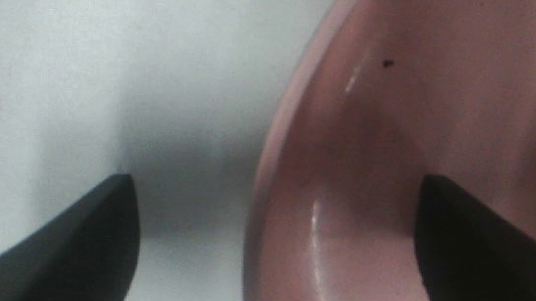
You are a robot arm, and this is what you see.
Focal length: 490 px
In the wrist camera view, aligning the jaws with the pink plate at 305,93 takes a move of 7 mm right and 29 mm up.
Seen from the camera, the pink plate at 305,93 lies at a depth of 116 mm.
